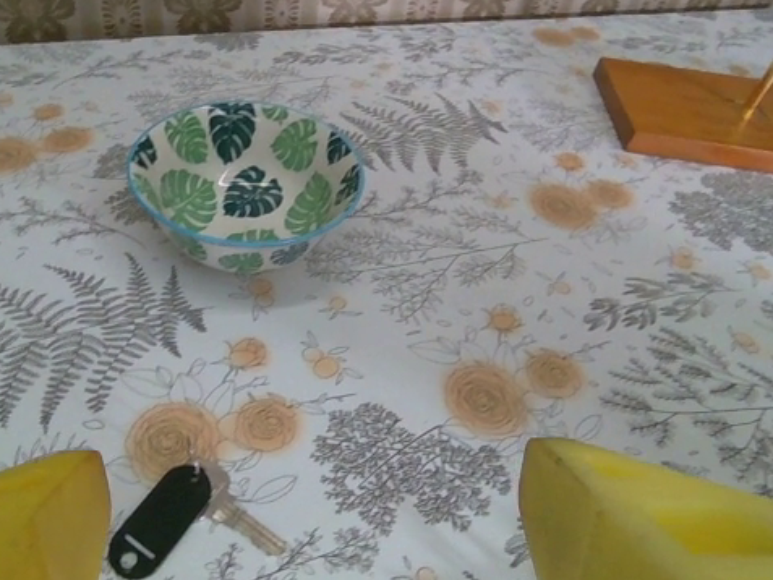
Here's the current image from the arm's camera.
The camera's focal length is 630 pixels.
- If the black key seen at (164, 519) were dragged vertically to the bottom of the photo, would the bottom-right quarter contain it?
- no
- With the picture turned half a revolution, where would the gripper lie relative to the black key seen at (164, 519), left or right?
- left
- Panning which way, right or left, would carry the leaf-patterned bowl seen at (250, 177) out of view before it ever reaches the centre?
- right
